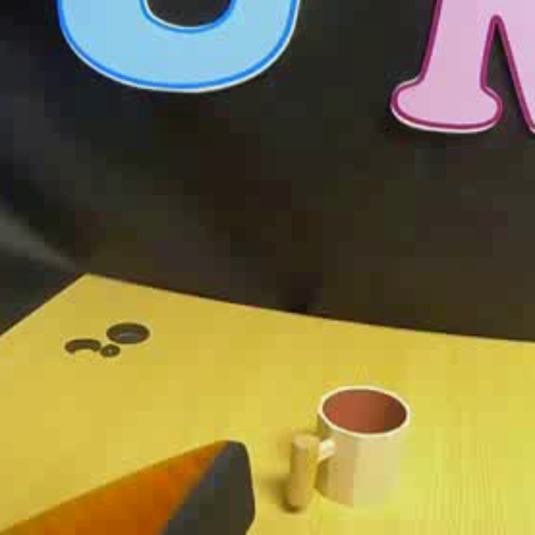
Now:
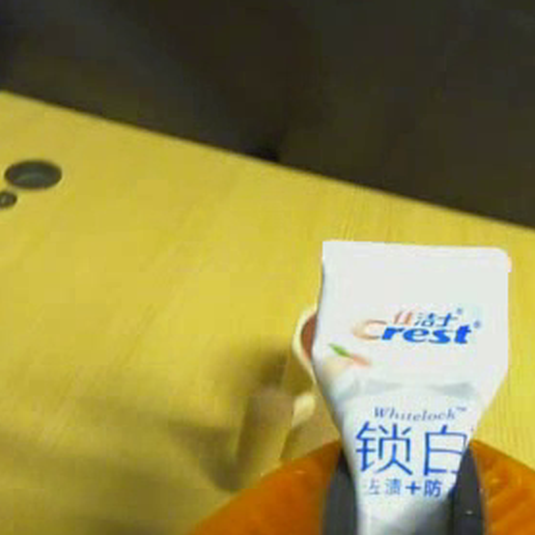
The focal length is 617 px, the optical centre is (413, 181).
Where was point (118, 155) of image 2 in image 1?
[188, 317]
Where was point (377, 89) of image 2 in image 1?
[369, 252]
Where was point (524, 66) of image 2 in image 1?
[469, 221]
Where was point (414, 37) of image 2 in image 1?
[387, 212]
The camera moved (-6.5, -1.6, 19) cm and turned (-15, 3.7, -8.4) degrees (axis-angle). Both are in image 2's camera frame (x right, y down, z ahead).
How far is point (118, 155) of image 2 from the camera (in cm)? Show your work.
Same point in image 1: (188, 317)
Lens distortion: too large to triangulate
Depth ≈ 52.8 cm
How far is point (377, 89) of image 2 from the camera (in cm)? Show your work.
Same point in image 1: (369, 252)
Lens distortion: too large to triangulate
Depth ≈ 51.0 cm
